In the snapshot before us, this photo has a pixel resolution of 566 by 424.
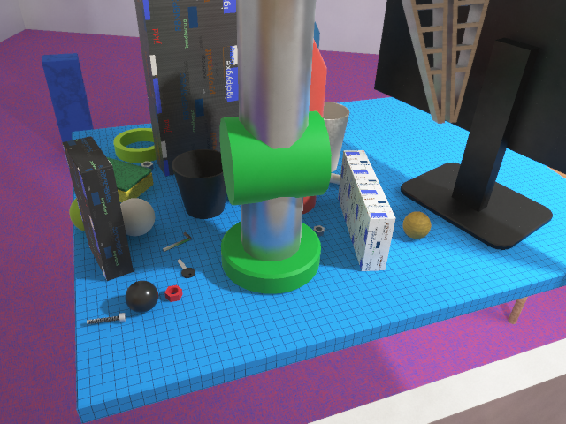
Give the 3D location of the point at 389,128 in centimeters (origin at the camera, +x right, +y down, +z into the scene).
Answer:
(23.7, -18.6, 108.2)

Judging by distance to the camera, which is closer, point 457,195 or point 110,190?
point 110,190

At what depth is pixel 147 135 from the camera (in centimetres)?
98.7

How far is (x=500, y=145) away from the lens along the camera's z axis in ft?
2.425

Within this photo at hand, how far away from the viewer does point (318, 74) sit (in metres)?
0.677

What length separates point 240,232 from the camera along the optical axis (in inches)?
27.77

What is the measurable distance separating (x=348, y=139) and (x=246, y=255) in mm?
466

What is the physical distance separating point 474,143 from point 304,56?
1.276 ft

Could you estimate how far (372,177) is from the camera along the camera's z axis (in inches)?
28.66

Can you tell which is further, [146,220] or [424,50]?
[146,220]

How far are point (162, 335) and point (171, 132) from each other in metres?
0.383

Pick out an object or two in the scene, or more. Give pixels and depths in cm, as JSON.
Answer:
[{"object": "nut", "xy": [175, 291], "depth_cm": 65.1}, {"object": "cup", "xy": [201, 190], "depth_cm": 74.4}, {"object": "ball", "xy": [416, 224], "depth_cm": 73.5}, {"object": "monitor", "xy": [547, 107], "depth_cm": 68.6}]

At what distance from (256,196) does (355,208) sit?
0.198 m

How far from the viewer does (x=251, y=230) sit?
2.089 feet

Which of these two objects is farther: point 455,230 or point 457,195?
point 457,195

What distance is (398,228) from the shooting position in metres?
0.783

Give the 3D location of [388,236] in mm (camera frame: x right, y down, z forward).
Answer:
(144, 33, 663)

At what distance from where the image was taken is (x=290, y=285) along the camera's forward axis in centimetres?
65.0
